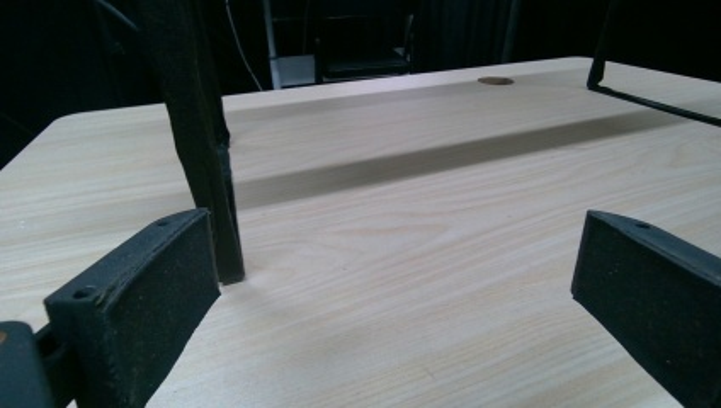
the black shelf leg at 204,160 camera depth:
15cm
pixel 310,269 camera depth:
19cm
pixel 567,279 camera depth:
18cm
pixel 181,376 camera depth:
14cm
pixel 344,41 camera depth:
186cm
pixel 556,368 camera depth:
14cm
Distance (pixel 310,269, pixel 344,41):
187cm
